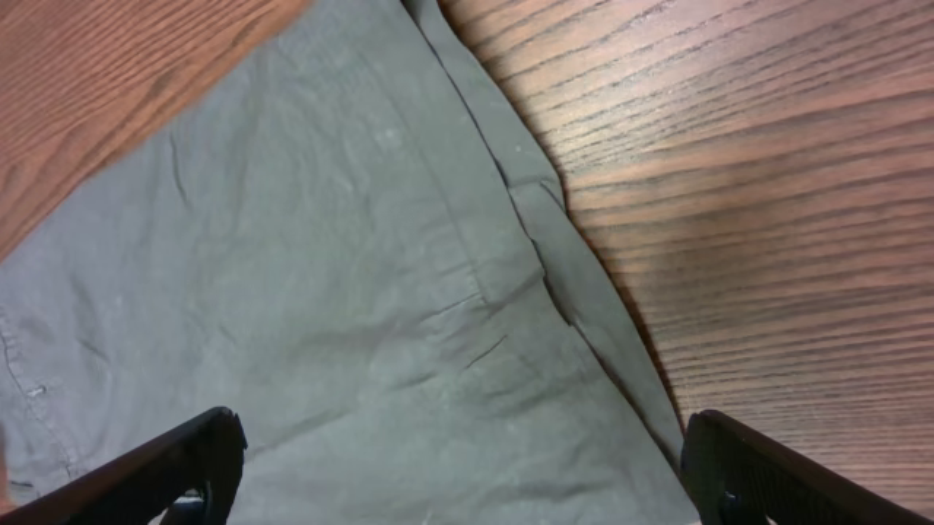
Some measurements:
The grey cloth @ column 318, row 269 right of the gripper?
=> No
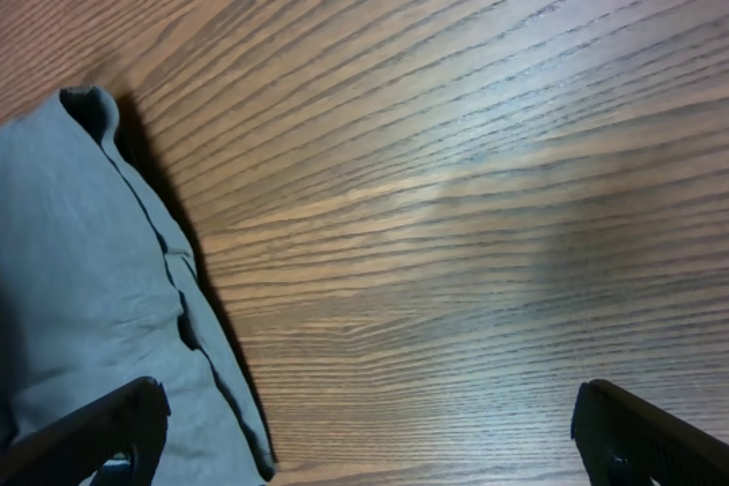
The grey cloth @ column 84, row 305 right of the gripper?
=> No
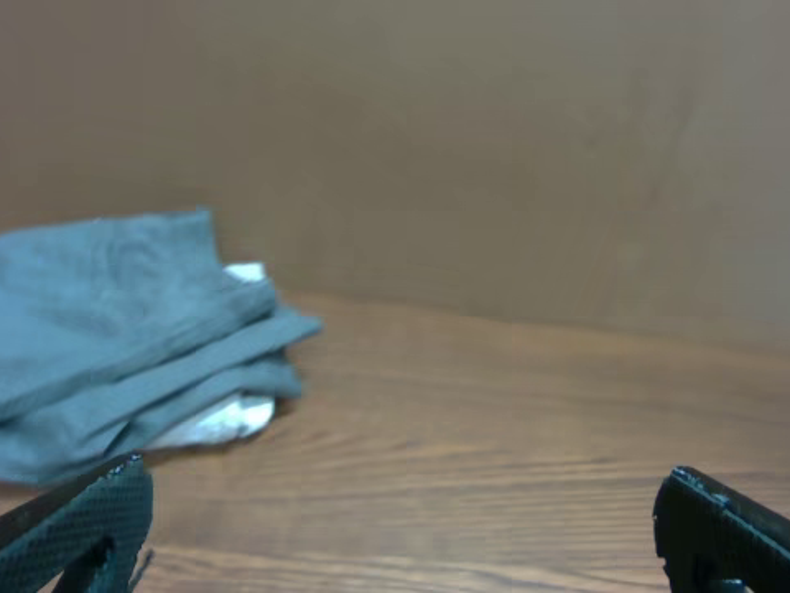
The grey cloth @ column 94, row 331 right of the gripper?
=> No
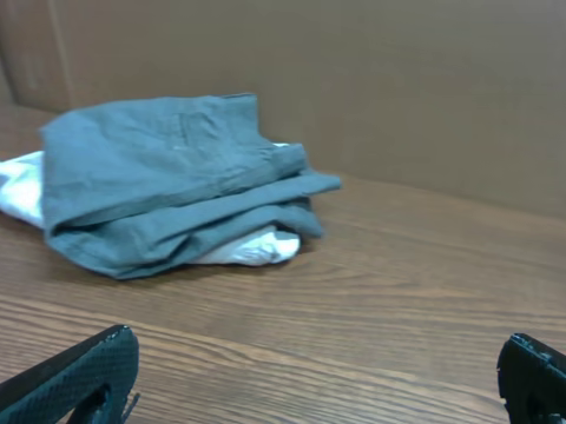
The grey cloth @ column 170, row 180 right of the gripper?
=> No
